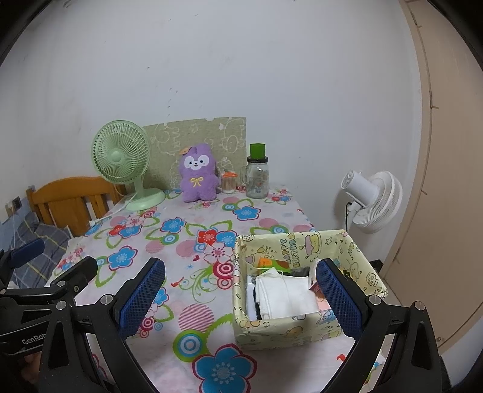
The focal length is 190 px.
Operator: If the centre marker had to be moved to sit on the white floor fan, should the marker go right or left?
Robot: right
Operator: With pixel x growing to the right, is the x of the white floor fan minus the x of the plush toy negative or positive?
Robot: positive
